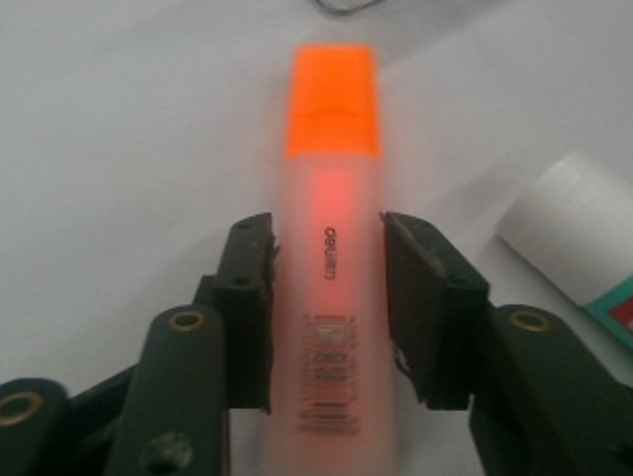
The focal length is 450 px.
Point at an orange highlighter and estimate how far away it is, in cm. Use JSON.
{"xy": [329, 427], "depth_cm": 7.3}
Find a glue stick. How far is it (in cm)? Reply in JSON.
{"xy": [621, 256], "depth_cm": 8.7}
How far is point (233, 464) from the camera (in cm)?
8.9
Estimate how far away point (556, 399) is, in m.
0.05
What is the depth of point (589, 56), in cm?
14.5
